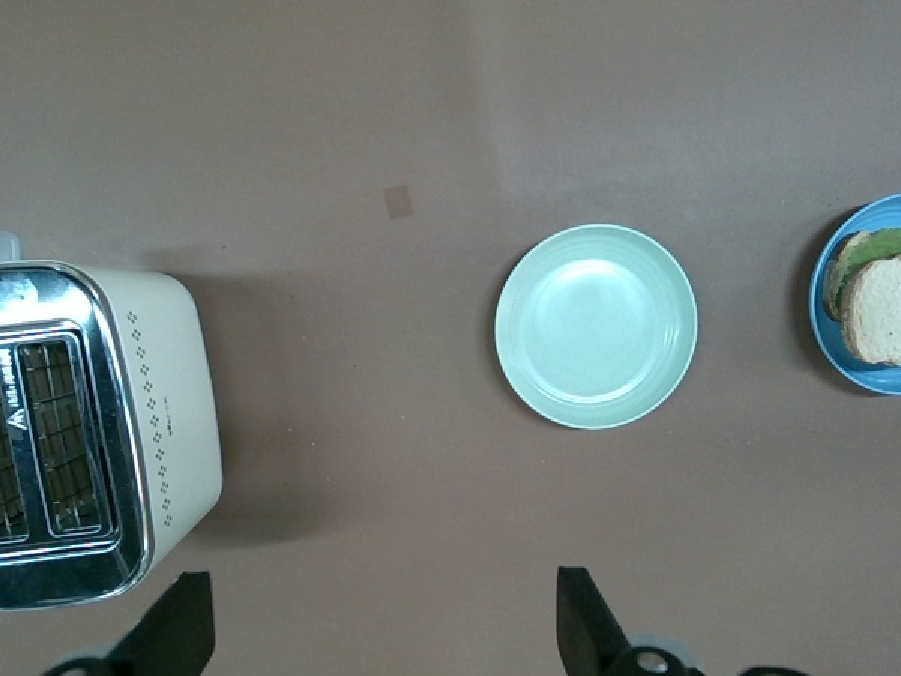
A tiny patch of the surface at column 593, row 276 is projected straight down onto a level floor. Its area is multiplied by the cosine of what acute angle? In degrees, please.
3
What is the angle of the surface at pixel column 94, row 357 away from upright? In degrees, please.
82
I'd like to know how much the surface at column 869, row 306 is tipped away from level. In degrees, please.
5
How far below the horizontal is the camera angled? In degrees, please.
85
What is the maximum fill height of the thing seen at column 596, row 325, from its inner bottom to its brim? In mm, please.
13
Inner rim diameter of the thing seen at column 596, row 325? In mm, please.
182
